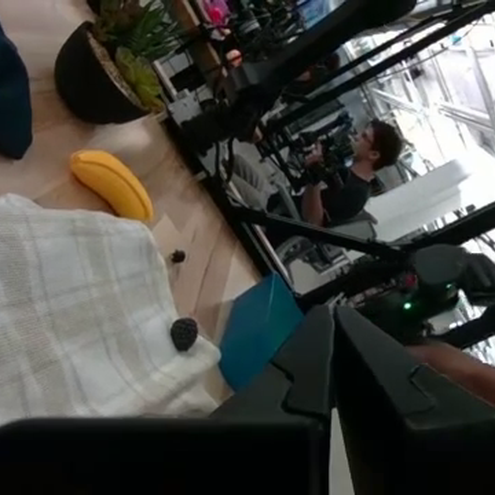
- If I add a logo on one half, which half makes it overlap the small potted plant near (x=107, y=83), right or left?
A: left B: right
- A
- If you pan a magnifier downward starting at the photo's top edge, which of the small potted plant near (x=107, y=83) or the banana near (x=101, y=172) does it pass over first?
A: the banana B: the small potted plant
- B
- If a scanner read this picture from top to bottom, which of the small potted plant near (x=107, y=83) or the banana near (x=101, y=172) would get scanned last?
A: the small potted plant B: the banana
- B
